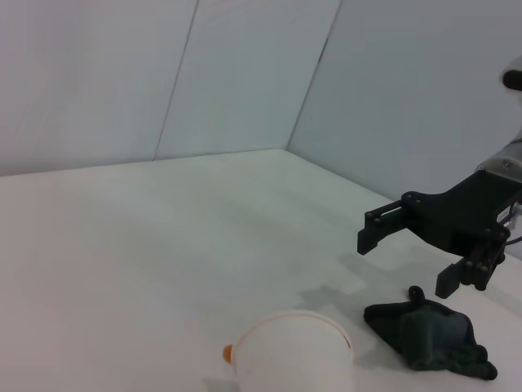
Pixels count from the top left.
[INFO] the cup near (294, 355) z distance from camera: 26.4 cm
[INFO] camera depth of the spot at pixel (113, 89): 55.5 cm
[INFO] the rag near (428, 334) z distance from camera: 40.1 cm
[INFO] the spot at pixel (457, 119) observed depth: 83.9 cm
[INFO] estimated depth of the spot at pixel (237, 106): 77.7 cm
[INFO] more remote of the spot at pixel (442, 34) and the spot at pixel (184, 28): the spot at pixel (442, 34)
[INFO] real distance the rag near (428, 334) to the cup near (294, 355): 18.3 cm
[INFO] camera-to-spot at pixel (350, 264) distance: 56.5 cm
